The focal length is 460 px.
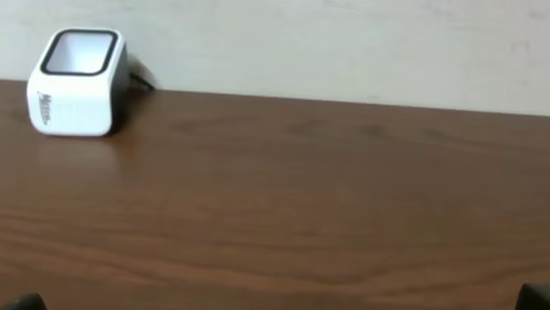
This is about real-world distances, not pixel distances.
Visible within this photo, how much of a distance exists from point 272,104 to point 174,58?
14.0cm

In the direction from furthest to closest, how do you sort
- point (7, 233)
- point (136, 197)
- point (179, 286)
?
point (136, 197) > point (7, 233) > point (179, 286)

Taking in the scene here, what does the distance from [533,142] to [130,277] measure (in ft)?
1.509

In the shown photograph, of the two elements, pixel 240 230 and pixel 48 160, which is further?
pixel 48 160

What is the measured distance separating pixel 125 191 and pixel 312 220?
0.169 m

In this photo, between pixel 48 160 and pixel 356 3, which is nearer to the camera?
pixel 48 160

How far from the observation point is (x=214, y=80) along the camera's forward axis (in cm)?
59.8

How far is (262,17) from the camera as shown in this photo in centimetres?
55.5

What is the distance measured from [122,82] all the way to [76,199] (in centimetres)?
18.5

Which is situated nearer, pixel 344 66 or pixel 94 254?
pixel 94 254

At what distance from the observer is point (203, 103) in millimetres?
574

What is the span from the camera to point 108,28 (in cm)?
57.5

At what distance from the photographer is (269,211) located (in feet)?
1.278

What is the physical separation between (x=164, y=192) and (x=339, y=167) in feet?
0.566

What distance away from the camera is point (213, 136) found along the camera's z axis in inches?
19.76

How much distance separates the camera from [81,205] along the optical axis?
0.385m

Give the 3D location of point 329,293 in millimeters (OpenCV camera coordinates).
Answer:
(38, 96, 311)

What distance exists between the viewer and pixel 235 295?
1.005 ft

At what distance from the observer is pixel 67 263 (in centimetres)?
32.6

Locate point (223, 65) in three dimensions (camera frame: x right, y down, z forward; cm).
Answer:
(-6.7, -11.5, 58.7)

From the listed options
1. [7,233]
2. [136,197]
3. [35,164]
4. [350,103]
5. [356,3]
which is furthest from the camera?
[350,103]

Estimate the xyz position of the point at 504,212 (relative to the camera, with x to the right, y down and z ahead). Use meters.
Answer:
(0.204, 0.051, 0.402)

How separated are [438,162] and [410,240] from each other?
0.140 metres
